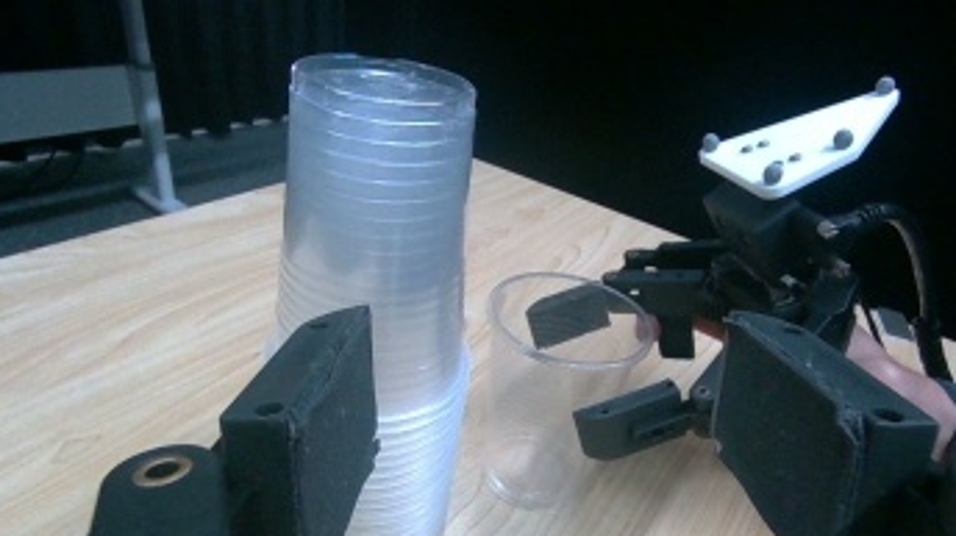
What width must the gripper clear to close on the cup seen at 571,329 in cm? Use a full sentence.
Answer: For the cup seen at 571,329, the width is 5.3cm.
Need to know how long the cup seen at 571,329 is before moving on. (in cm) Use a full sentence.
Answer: The estimate for the length of the cup seen at 571,329 is 10.1cm.
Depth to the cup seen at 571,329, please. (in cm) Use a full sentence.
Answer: By my estimate, the cup seen at 571,329 is 28.8cm from the camera.
